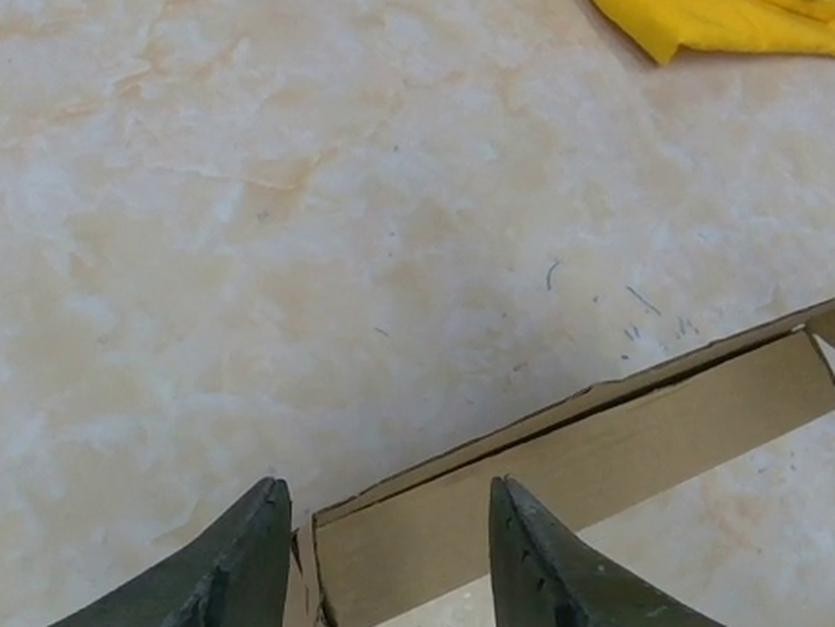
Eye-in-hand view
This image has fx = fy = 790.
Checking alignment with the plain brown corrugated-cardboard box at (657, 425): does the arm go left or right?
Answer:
Right.
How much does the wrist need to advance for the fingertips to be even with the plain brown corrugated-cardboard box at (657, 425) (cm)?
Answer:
About 7.1 cm.
